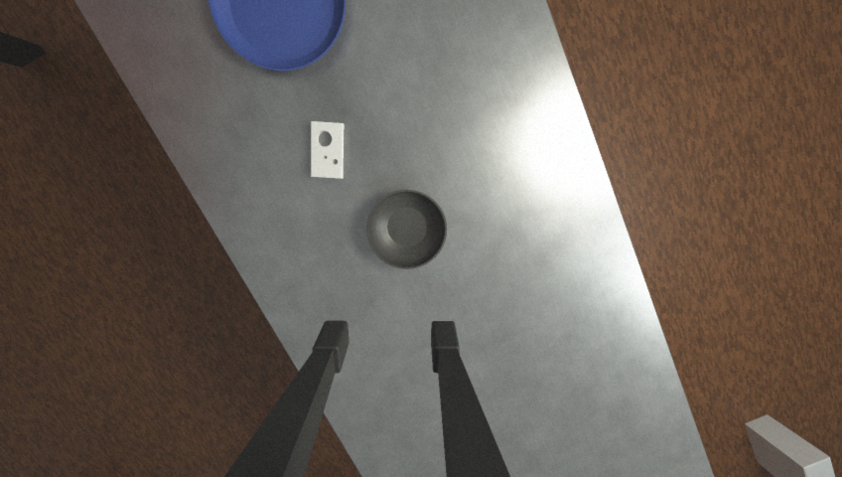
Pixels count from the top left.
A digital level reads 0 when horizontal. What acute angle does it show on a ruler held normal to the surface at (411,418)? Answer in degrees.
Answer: 90
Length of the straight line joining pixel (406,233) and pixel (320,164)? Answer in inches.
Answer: 6
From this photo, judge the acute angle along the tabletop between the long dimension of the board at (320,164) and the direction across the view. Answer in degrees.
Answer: 86
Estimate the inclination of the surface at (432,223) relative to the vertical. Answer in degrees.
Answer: 58
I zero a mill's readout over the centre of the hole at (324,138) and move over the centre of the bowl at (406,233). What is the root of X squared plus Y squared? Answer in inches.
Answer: 7
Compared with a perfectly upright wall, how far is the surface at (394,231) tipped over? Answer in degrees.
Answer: 90
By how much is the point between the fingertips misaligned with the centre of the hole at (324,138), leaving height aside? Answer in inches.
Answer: 6
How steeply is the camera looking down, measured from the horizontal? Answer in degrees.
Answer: 79
